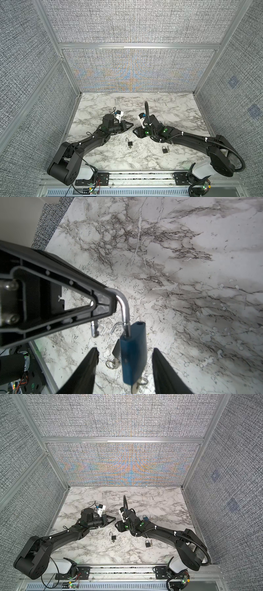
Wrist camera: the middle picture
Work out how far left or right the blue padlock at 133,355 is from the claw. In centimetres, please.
Looks like 0.7 centimetres right.
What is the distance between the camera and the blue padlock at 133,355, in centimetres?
Maybe 8.6 centimetres.
